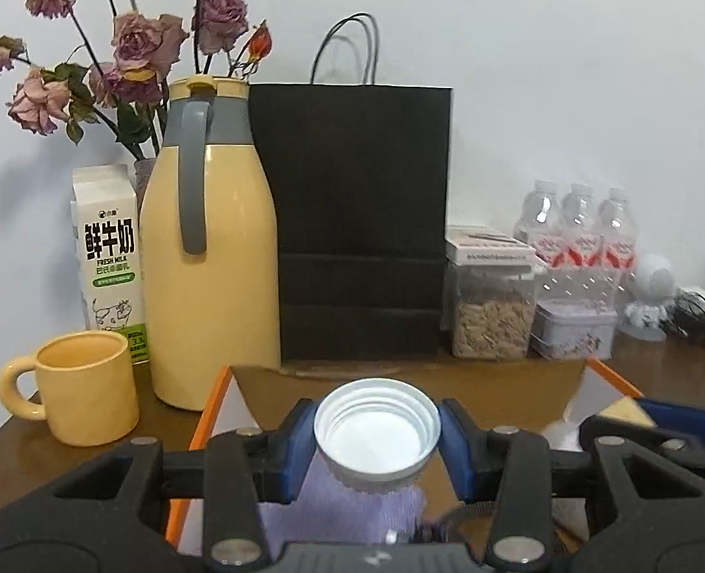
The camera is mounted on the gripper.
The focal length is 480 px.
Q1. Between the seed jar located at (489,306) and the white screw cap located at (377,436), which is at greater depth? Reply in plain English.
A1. It would be the seed jar.

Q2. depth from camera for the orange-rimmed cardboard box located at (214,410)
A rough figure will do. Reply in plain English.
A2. 318 mm or so.

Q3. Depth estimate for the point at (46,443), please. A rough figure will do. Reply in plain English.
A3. I'd estimate 362 mm.

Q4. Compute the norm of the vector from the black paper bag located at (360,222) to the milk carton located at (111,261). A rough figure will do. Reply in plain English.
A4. They're about 291 mm apart.

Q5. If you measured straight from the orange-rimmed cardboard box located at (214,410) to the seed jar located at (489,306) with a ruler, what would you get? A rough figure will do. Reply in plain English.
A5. approx 365 mm

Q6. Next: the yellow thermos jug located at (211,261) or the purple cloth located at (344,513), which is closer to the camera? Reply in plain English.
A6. It's the purple cloth.

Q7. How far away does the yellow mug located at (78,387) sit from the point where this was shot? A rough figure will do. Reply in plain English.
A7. Maybe 354 mm.

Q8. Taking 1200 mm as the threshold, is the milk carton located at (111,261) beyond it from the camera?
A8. nope

